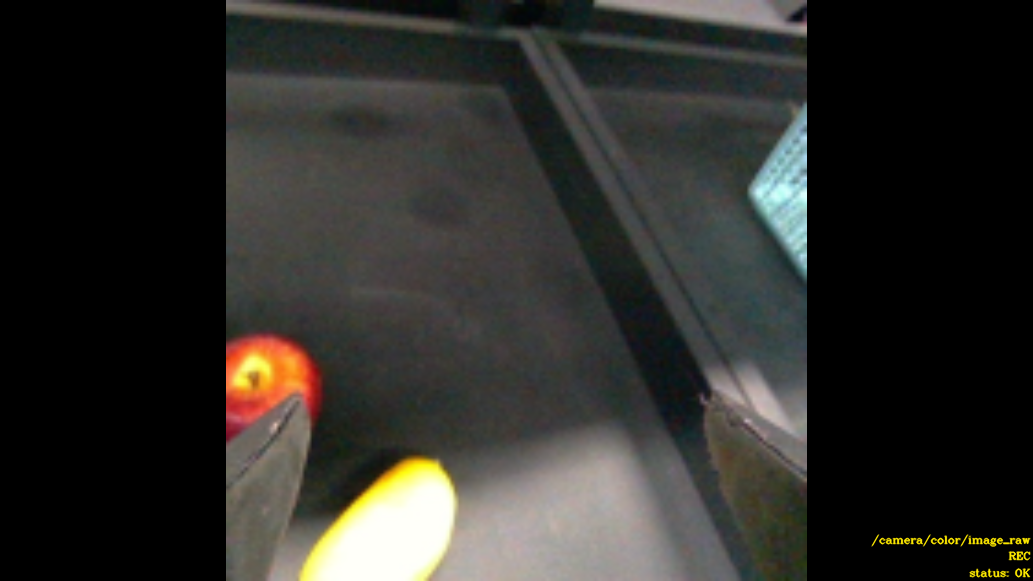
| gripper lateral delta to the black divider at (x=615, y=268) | Right 0.140 m. |
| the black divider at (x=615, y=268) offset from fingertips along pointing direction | 0.336 m. |
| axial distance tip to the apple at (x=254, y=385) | 0.139 m. |
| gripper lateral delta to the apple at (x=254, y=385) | Left 0.127 m. |
